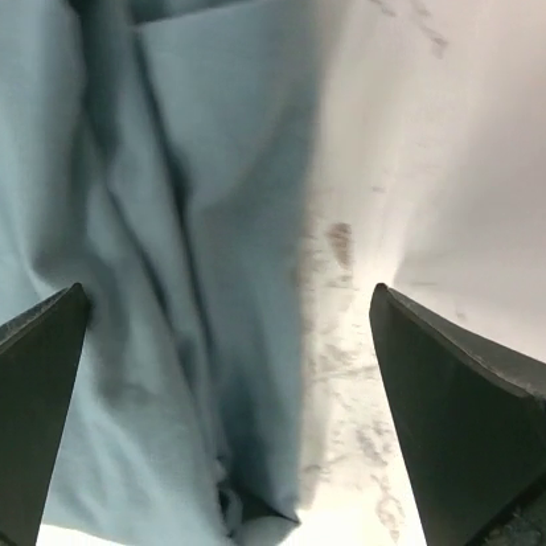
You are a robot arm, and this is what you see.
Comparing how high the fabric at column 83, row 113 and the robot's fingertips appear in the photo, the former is higher.
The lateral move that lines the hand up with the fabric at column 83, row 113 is 3.9cm left.
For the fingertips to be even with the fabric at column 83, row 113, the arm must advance 3.6cm.
